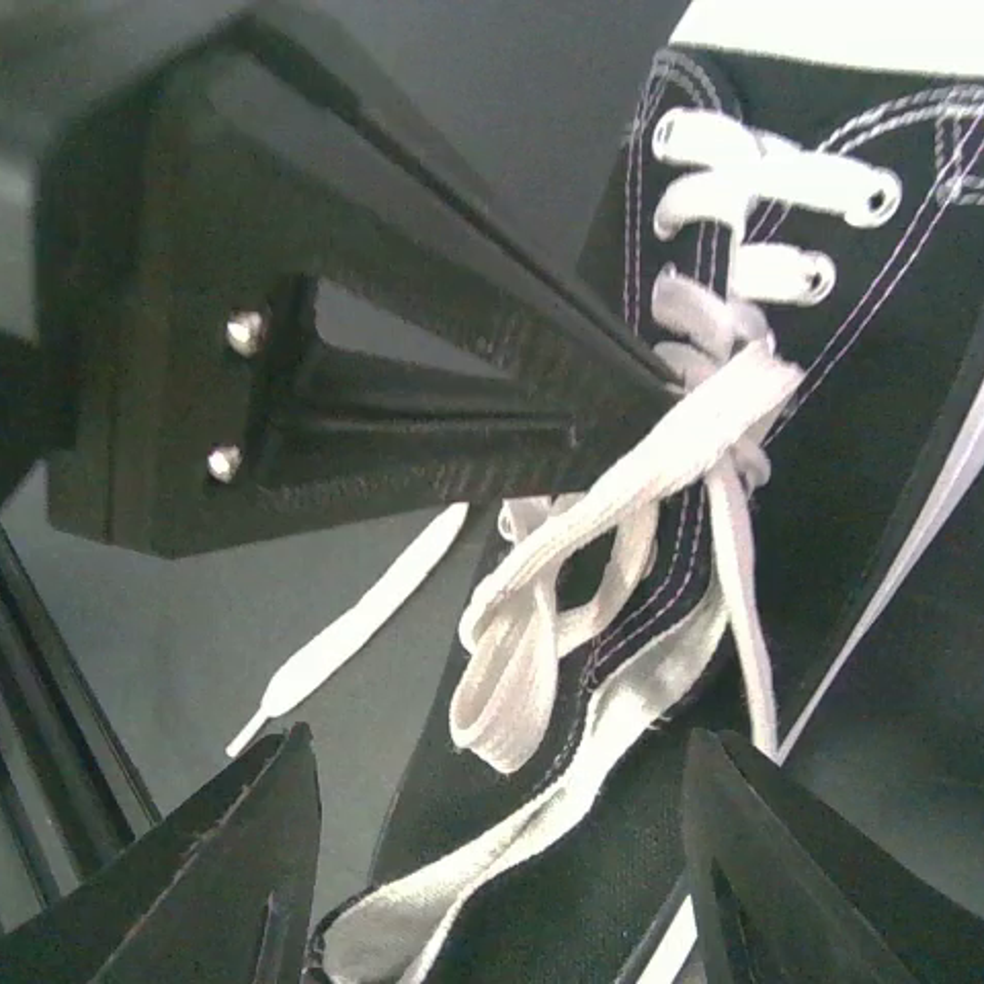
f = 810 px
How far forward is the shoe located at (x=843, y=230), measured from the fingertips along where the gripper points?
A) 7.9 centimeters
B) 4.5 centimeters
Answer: A)
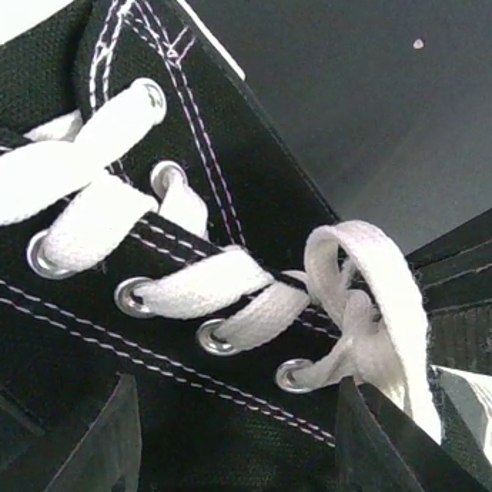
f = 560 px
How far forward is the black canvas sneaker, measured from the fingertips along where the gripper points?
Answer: 0.8 centimeters.
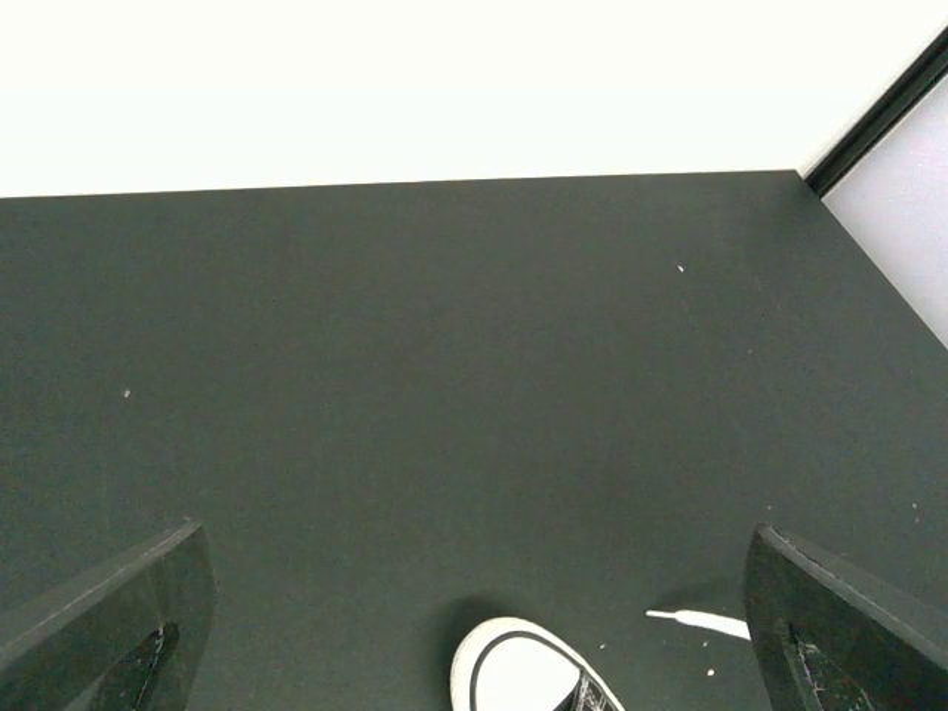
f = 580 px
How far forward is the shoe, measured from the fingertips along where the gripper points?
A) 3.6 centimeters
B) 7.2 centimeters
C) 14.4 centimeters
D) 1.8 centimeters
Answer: C)
